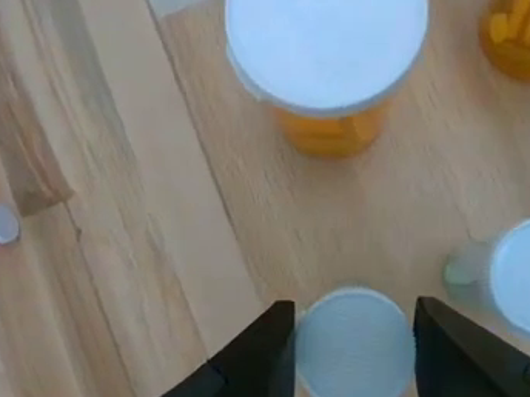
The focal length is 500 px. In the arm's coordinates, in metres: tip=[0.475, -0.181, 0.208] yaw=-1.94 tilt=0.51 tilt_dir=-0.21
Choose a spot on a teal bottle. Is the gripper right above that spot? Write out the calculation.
Teal bottle: at (352, 348)
Where the gripper would land: (353, 320)
Offset right in the image ≈ -0.001 m
Offset up in the image ≈ -0.006 m
Image right, in the arm's axes = (cos(yaw), sin(yaw)) = (cos(-1.94), sin(-1.94)) = (-0.361, -0.933)
Image up, in the arm's axes = (-sin(yaw), cos(yaw)) = (0.933, -0.361)
Move = offset right × image right + offset up × image up = -0.001 × (-0.361, -0.933) + (-0.006) × (0.933, -0.361) = (-0.005, 0.003) m
Goal = tip + move = (0.475, -0.181) + (-0.005, 0.003) = (0.470, -0.178) m
Length of the move = √((-0.005)² + 0.003²) = 0.006 m
Lined up (within 0.02 m)? 0.006 < 0.02, so yes
